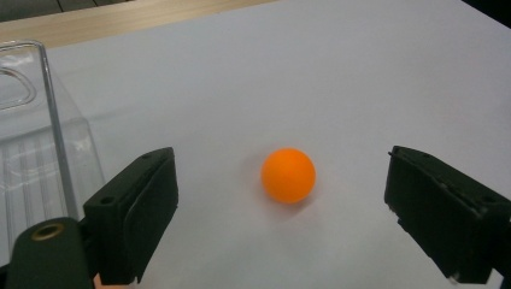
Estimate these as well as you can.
Input: Quick one: is the ball located at (287, 175) under 3.8 inches wide? (Y/N)
Output: Y
